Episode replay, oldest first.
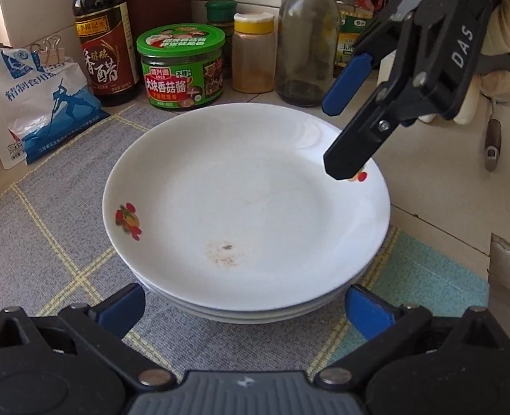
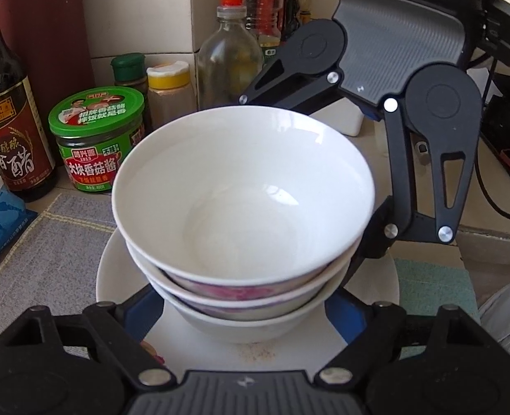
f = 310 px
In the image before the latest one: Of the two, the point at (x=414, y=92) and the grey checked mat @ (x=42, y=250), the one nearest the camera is the point at (x=414, y=92).
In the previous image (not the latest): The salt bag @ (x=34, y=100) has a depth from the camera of 0.258 m.
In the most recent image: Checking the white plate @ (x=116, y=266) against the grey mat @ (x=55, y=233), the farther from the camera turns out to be the grey mat.
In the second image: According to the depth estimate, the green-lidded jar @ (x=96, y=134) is 0.243 m from the camera.
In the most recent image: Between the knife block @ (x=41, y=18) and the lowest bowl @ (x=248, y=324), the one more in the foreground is the lowest bowl.
